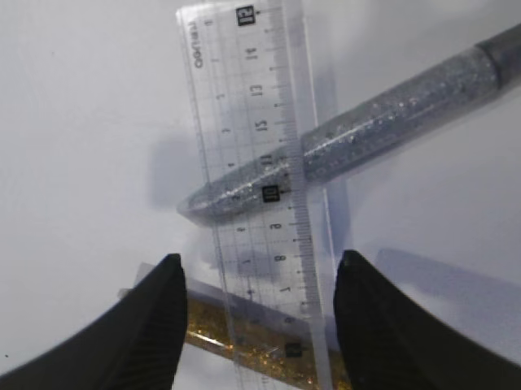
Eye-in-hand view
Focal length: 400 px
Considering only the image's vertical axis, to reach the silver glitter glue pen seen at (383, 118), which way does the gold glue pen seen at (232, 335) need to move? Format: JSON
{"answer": "up"}

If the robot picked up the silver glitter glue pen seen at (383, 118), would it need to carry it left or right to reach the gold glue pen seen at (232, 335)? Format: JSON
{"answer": "left"}

